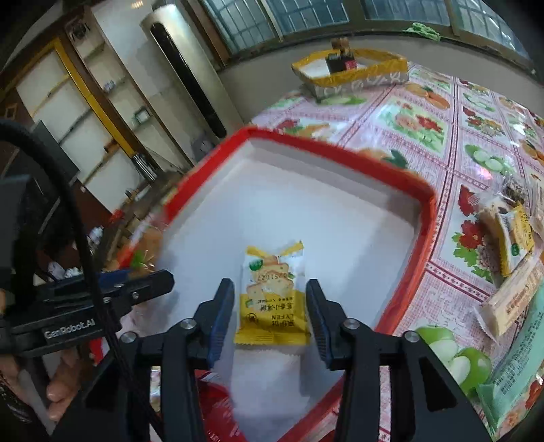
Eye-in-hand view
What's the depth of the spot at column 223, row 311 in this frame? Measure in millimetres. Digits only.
90
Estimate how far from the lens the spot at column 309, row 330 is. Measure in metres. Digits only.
0.115
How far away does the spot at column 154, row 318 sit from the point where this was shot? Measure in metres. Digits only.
0.153
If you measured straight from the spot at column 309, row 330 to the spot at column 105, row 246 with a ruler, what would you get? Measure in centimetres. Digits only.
148.1
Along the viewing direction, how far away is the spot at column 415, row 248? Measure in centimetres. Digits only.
11.3
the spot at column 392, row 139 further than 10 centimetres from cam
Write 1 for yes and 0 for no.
1
